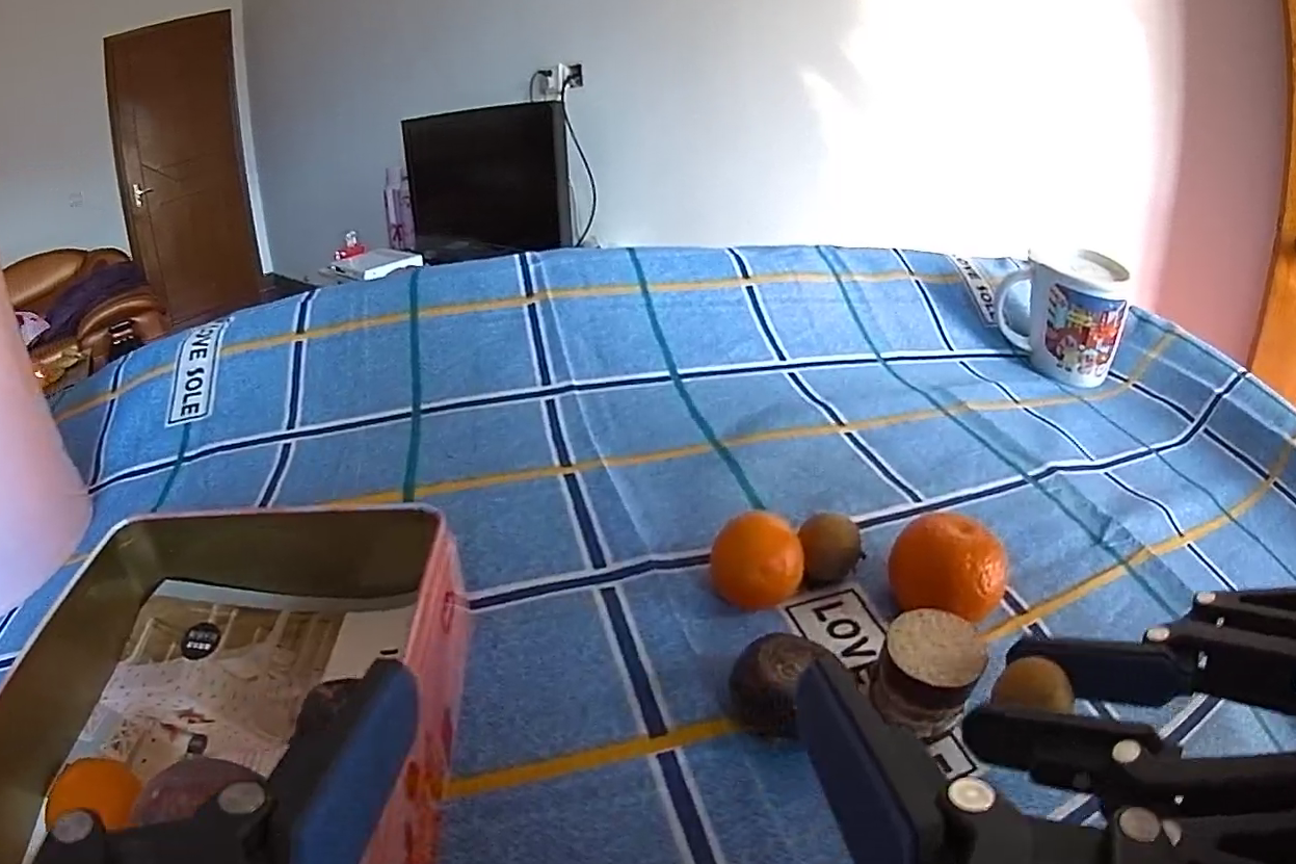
Held up as a printed transparency and seen from its reverse side, which side of the rough beige round fruit seen at <832, 549> would the dark TV be on, right or left?
[A] left [B] right
B
Does dragging the printed mug rightward take it away from the middle of the image?
[A] no [B] yes
B
Excluding the object nearer the right edge of the view, which one remains, the dark TV or the rough beige round fruit seen at <832, 549>?
[A] the dark TV [B] the rough beige round fruit
A
To approach the printed mug from the side facing the small orange seen at <758, 559>, do I come in from the right or left, in the camera view?
[A] left [B] right
A
